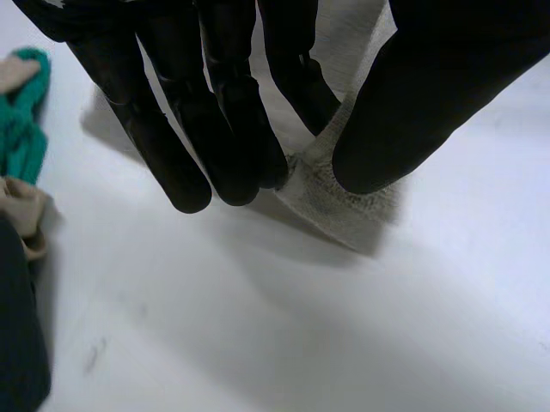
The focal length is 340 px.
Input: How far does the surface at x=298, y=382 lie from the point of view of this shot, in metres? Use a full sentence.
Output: In this image, the depth of the surface at x=298, y=382 is roughly 0.215m.
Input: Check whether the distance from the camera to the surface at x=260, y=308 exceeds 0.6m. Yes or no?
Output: no
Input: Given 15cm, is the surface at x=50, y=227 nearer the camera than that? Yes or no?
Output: no
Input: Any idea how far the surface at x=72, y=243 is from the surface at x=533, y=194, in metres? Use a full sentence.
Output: The surface at x=72, y=243 and the surface at x=533, y=194 sit about 0.354m from each other.
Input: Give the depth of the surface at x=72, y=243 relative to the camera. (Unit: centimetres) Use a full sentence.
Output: From the lens, the surface at x=72, y=243 is about 28.8cm away.
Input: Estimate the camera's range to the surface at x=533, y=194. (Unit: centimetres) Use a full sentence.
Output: Looking through the camera, the surface at x=533, y=194 is about 22.1cm away.
